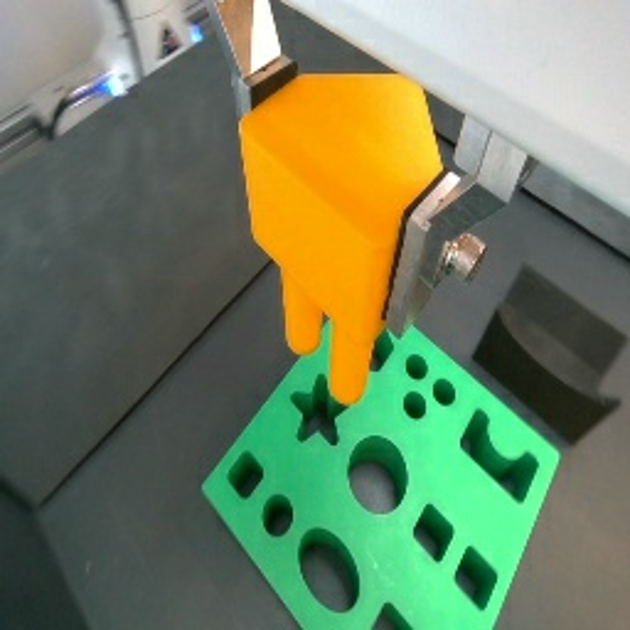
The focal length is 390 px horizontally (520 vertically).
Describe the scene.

A metal gripper holds an orange block with rounded prongs above a green board that has holes of various shapes. A dark block with a curved side lies to the right of the board. Everything is in a grey-walled area, with some cables and small blue lights at the top left.

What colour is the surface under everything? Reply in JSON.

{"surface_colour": "dark grey"}

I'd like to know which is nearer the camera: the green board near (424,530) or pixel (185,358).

green board near (424,530)

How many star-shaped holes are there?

There is one star-shaped hole.

